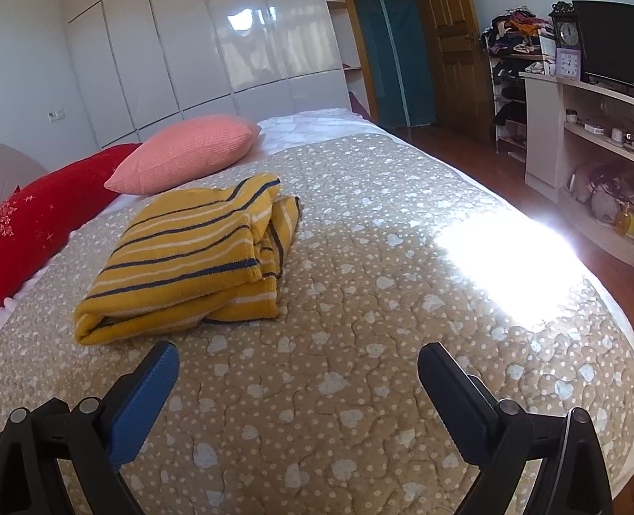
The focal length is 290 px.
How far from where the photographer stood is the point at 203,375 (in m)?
0.198

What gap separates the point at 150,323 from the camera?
0.220m

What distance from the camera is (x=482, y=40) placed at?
156.5 cm

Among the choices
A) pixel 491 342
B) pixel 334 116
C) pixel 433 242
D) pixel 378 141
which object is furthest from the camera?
pixel 334 116

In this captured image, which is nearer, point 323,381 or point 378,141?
point 323,381

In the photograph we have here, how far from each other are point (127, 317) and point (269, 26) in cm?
230.1

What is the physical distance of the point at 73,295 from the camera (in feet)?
1.154

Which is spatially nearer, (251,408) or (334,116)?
(251,408)

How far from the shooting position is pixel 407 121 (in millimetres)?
3031

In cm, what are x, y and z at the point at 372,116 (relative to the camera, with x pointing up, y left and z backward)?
(144.9, -59.0, -272.8)

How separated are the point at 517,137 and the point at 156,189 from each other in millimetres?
2305

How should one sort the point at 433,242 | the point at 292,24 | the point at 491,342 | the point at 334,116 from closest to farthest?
the point at 491,342 → the point at 433,242 → the point at 334,116 → the point at 292,24

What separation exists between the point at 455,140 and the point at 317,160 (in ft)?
8.005

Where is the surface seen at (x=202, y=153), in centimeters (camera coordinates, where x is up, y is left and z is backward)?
(25.5, 27.5, -64.3)

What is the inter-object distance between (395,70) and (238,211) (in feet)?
10.975

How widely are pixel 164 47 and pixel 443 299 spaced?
8.274ft

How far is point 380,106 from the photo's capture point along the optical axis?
2919 millimetres

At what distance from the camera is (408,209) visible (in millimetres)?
339

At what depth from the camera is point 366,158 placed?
1.750 feet

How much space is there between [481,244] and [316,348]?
0.623ft

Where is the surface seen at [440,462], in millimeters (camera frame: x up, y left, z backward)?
(-112, -70, -121)

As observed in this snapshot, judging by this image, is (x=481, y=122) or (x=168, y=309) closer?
(x=168, y=309)

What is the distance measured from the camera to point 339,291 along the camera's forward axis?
0.248 meters
